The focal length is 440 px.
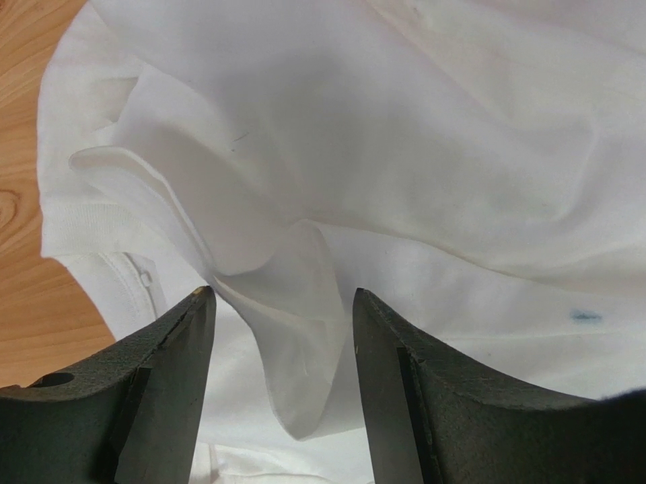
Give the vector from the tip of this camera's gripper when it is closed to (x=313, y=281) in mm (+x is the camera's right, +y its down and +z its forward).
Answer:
(10, -7, 1)

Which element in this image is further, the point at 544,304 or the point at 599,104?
the point at 544,304

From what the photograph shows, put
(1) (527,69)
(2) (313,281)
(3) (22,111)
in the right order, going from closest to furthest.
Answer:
(1) (527,69) < (2) (313,281) < (3) (22,111)

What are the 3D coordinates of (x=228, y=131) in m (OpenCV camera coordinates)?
(-0.032, -0.037, 0.143)

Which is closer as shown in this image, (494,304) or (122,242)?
(494,304)

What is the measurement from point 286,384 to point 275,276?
3.9cm

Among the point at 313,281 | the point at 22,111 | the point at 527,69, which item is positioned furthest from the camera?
the point at 22,111

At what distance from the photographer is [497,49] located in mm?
127

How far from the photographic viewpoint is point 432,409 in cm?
7.2

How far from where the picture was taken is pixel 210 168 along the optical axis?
0.14 m

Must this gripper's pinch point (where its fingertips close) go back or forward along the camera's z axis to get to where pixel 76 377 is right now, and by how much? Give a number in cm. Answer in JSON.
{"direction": "back", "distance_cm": 7.7}

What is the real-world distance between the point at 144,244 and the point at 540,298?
15.8 cm

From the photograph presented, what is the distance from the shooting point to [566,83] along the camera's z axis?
0.419ft

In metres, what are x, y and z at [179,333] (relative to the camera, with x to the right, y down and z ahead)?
(-0.034, 0.021, 0.099)

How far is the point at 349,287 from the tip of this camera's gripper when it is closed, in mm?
24

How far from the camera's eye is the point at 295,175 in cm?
14.9

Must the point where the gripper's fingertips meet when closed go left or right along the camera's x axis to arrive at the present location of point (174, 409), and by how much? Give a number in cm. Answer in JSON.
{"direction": "left", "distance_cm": 2.0}

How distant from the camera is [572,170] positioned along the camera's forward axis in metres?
0.13

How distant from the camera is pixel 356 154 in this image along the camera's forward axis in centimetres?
14.4

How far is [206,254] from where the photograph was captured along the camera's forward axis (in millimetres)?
133

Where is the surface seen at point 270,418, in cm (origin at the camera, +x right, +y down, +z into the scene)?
(-2.2, 7.4, 18.0)

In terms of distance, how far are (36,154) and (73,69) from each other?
5.6 centimetres

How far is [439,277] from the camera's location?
5.99 inches

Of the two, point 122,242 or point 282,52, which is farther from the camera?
point 122,242

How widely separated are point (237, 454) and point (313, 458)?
43 millimetres

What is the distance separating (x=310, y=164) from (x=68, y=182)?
10.5 cm

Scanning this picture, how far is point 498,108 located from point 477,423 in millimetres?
102
